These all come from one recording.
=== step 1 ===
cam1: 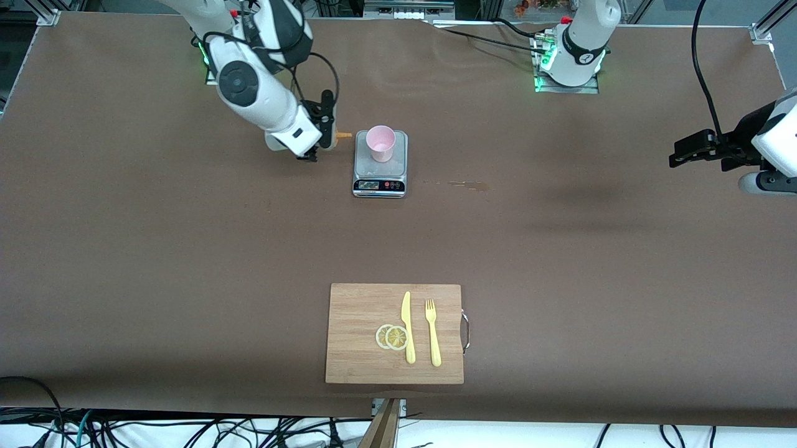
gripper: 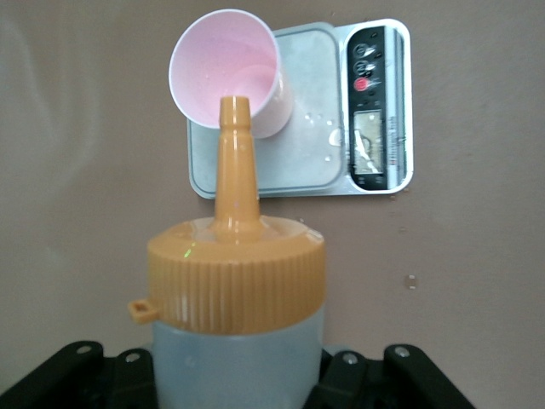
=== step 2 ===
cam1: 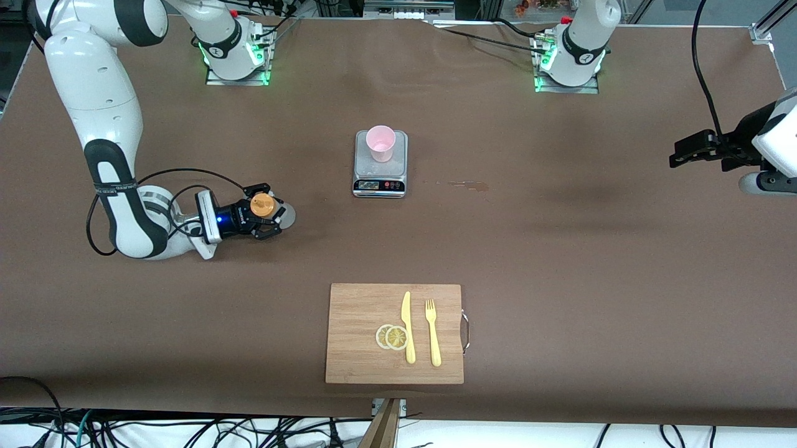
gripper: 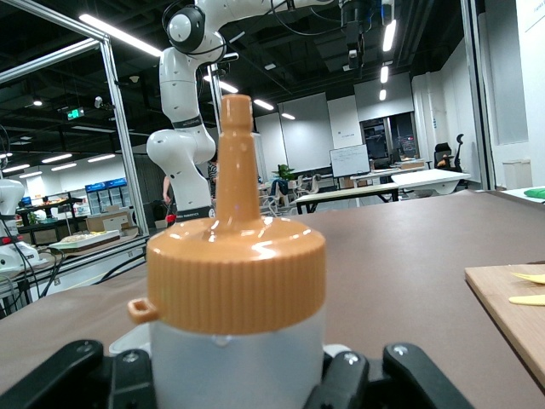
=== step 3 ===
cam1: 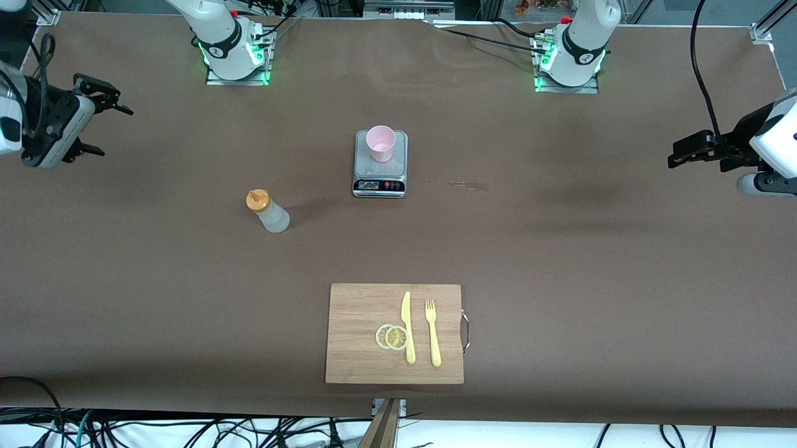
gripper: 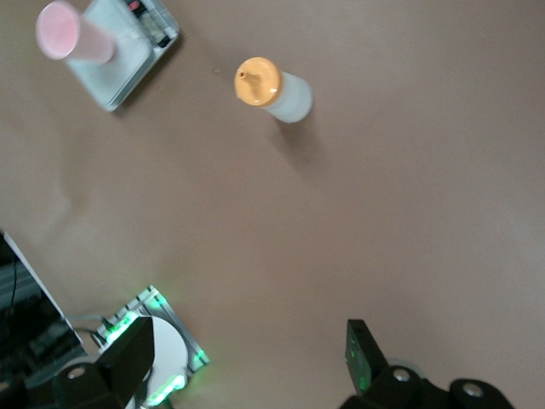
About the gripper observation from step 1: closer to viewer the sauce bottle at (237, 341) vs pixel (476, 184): the sauce bottle at (237, 341)
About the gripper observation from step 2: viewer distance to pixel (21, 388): 0.08 m
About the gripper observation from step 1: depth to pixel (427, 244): 0.29 m
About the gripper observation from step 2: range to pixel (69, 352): 0.10 m
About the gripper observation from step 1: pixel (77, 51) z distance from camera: 0.39 m
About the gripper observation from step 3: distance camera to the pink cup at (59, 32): 0.50 m
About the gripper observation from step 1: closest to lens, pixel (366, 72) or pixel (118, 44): pixel (366, 72)
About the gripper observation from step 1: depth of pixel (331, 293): 0.31 m
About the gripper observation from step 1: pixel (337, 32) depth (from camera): 0.29 m
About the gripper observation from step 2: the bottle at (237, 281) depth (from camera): 0.08 m
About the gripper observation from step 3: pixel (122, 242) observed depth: 0.67 m
